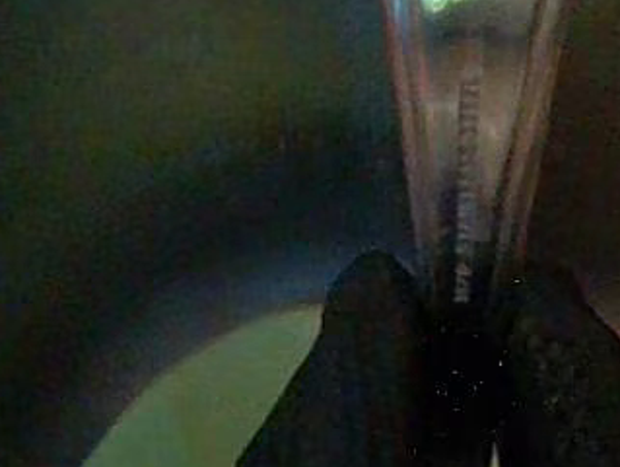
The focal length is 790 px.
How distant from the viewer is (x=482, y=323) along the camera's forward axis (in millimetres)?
86

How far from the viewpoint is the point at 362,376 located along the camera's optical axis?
0.233ft

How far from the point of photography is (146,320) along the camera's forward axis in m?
0.249

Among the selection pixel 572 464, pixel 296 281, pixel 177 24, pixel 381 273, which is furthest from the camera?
pixel 296 281

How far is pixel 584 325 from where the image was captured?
7.5cm

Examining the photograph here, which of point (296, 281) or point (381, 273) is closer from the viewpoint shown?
point (381, 273)

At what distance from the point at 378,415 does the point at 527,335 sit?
0.062ft

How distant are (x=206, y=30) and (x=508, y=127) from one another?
0.155 metres

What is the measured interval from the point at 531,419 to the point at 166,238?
191mm

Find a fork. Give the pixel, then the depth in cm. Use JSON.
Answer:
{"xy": [475, 30], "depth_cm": 9.4}

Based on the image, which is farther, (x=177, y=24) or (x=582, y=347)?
(x=177, y=24)

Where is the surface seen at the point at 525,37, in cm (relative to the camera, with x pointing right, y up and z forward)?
(2.6, 2.4, 9.2)

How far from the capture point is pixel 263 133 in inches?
9.77

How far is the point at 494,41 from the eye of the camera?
93 mm

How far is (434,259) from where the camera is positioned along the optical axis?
0.289 feet

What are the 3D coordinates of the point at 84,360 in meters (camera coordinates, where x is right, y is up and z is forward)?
(-0.067, -0.038, 0.238)

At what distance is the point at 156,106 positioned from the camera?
0.756 ft

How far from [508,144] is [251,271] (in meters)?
0.180
